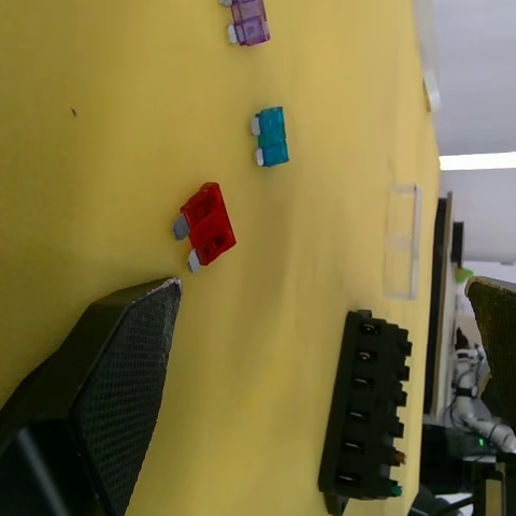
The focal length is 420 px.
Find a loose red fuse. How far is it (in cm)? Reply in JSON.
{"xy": [204, 224], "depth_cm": 10.5}
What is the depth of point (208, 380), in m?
0.113
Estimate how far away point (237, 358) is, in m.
0.127
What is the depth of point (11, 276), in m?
0.066
